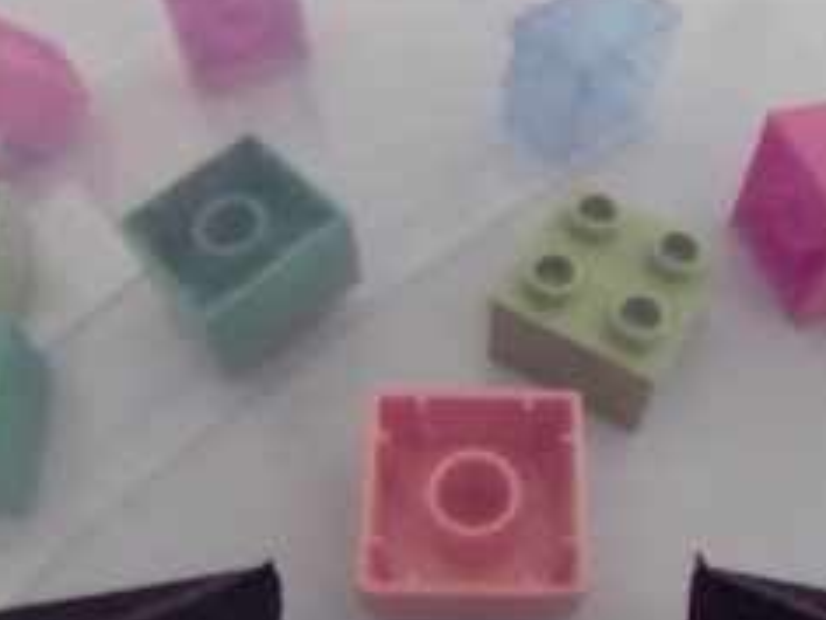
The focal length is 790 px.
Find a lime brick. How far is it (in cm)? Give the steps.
Location: (603, 302)
Endpoints: (520, 259), (682, 343)
Span in the image = √((682 - 520)² + (343 - 259)²) = 182 px
Actual span ≈ 3.0 cm
Depth = focal length · actual span / span in the image = 790 · 3.0 / 182 = 13.0 cm
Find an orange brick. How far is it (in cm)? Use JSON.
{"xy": [470, 495], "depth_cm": 11.6}
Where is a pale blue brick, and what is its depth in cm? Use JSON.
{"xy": [593, 54], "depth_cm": 14.6}
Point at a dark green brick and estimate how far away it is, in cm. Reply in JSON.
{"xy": [239, 243], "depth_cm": 13.5}
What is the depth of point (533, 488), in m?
0.117
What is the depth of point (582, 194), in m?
0.136
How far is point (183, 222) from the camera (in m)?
0.133
